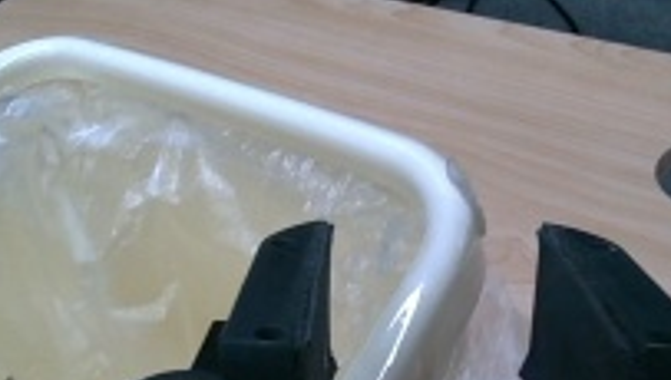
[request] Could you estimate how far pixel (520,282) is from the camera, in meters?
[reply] approx. 0.308 m
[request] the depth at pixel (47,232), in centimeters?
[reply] approx. 21.5 cm
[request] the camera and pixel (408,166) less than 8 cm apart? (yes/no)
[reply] no
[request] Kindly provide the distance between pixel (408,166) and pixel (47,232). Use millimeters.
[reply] approx. 118 mm
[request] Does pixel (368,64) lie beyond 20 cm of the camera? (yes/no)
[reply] yes
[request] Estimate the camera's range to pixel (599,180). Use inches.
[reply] approx. 13.4 in
